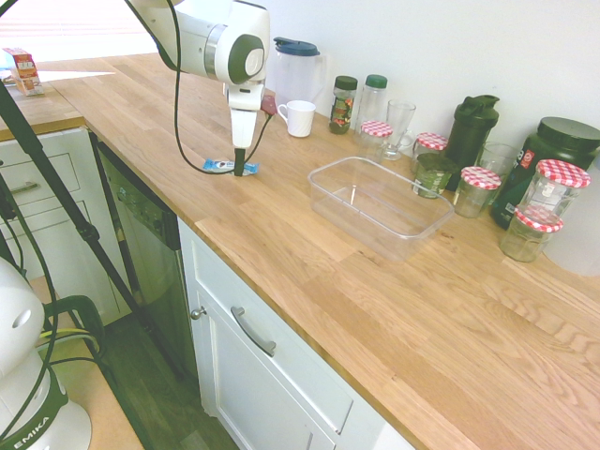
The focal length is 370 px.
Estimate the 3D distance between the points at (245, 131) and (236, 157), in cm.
9.5
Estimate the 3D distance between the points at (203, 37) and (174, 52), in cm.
6.0
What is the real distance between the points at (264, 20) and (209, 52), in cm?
13.6
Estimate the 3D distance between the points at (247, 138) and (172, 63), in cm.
18.8
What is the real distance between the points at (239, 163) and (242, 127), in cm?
11.7
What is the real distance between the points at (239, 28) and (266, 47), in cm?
9.4
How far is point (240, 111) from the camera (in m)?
0.723
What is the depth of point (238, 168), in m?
0.838
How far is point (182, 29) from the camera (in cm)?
62.0
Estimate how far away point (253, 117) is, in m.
0.726
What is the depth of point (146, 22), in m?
0.563
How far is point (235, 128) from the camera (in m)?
0.728
